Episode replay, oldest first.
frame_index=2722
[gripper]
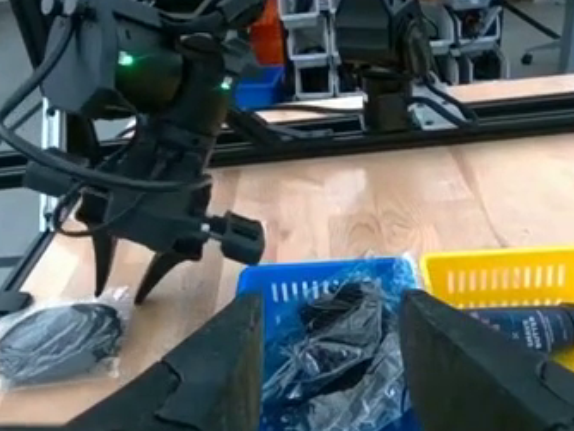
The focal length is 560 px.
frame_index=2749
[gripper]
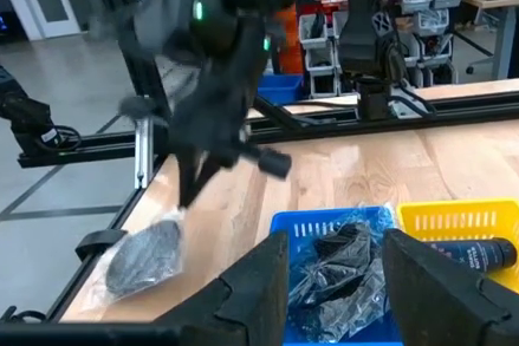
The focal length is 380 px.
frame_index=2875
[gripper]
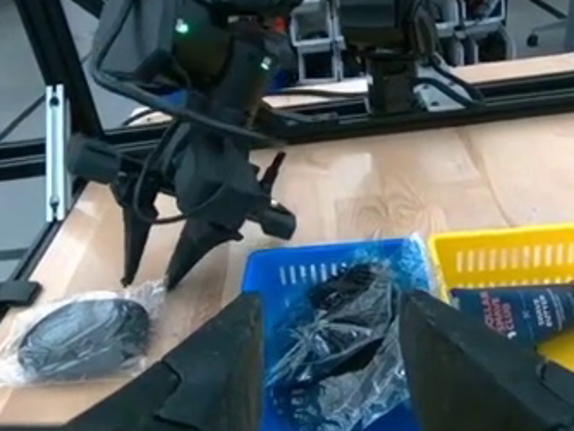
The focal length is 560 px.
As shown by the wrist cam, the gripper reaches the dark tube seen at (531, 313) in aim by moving down.
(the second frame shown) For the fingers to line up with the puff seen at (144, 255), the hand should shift 18.2 cm to the left.
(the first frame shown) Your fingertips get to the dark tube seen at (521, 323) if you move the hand 13.5 cm to the right, 12.0 cm down and 19.0 cm forward.
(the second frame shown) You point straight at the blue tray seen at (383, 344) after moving 4.5 cm to the right and 13.1 cm down.
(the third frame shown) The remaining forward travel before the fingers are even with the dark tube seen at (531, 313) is 18.8 cm.
